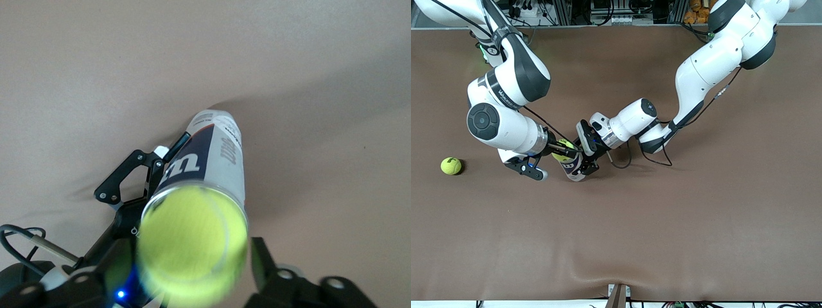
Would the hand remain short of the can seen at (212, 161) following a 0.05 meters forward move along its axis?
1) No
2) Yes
1
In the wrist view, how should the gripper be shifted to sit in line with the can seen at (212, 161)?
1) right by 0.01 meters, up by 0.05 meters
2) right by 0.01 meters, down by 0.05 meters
1
